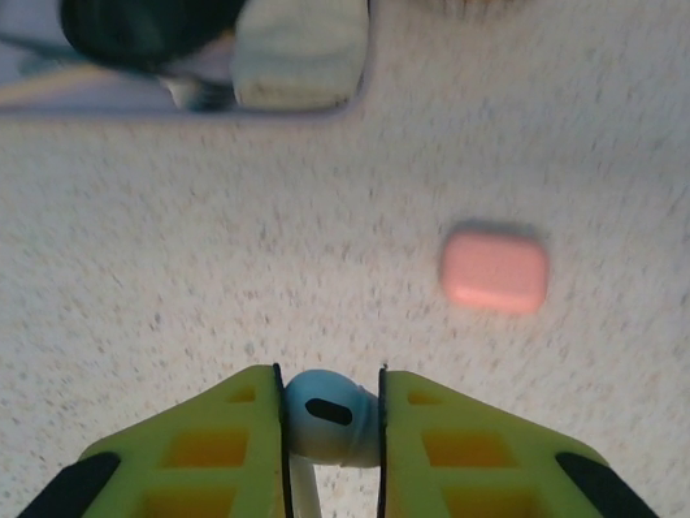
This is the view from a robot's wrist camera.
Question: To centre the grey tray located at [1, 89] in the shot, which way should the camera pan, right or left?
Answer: left

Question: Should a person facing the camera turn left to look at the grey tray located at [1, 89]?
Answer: no

